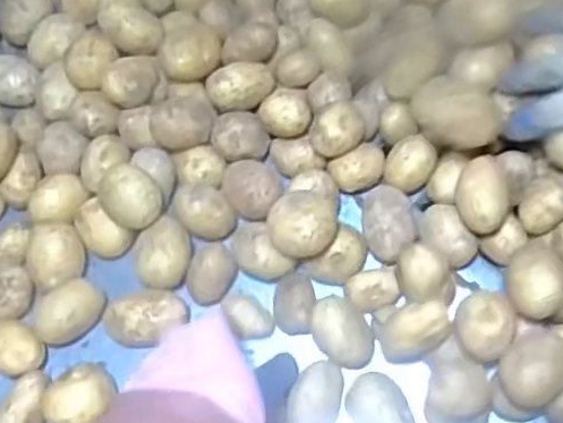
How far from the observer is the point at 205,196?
1.730ft

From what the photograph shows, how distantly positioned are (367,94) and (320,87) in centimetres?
4.1

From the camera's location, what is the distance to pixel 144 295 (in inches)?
20.74

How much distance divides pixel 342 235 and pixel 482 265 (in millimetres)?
110

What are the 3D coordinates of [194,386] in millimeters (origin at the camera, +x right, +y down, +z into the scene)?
(-49, 97, 382)

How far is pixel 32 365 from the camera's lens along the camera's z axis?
0.511 metres

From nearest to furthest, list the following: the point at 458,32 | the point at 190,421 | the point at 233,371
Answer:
the point at 190,421 < the point at 233,371 < the point at 458,32

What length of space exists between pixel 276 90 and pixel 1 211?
0.252 metres

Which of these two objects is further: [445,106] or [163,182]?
[163,182]

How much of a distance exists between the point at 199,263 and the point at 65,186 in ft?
0.449

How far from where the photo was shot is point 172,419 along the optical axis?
0.332m

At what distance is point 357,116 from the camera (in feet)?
1.766

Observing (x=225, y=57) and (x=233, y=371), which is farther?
(x=225, y=57)

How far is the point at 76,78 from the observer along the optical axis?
0.571 metres

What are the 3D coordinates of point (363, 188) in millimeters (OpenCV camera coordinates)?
(65, -18, 542)

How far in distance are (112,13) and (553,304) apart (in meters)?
0.411

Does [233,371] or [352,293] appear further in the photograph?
[352,293]

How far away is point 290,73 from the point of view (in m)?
0.578

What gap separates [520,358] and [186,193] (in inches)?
10.54

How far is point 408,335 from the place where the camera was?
18.06 inches

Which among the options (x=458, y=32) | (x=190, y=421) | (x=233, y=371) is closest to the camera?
(x=190, y=421)

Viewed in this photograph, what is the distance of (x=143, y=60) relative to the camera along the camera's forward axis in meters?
0.563

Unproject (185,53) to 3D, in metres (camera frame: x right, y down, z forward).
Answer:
(-0.078, -0.128, 0.559)
